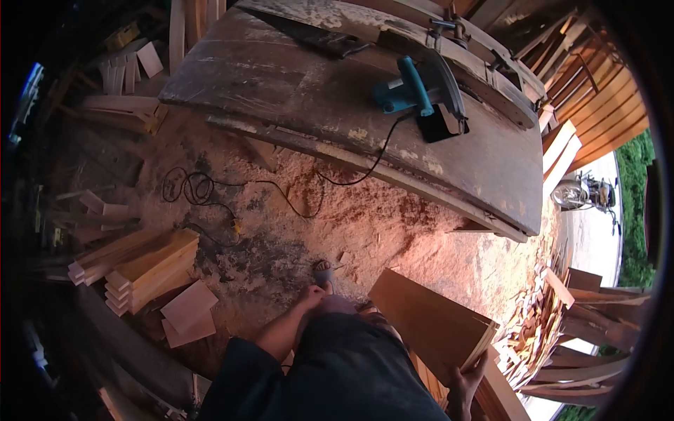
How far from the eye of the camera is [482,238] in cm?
143.8

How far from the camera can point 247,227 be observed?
4.358 ft

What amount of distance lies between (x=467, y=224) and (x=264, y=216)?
119.8 centimetres

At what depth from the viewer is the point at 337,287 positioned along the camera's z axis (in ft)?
4.370

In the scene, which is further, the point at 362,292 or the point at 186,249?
the point at 362,292

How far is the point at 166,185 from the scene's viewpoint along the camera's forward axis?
1307 millimetres

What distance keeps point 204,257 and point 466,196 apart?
1.504 metres

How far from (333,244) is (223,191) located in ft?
2.662

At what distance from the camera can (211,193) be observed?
1.304 metres

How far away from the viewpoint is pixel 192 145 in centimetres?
133.3

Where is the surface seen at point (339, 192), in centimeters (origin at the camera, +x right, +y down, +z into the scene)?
(4.1, -12.5, 123.5)

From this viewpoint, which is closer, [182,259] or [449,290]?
[182,259]

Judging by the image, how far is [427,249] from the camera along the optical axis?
52.67 inches

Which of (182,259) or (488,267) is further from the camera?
(488,267)

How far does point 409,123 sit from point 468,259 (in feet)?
4.470

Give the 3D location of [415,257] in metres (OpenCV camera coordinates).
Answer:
(0.559, 0.293, 1.356)

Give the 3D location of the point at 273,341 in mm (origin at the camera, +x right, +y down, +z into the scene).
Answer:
(-122, 268, 384)

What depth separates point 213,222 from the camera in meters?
1.296

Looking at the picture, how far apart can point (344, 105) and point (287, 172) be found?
2.703 ft

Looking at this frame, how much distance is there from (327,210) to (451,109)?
963 millimetres

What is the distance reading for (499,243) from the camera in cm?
145.7
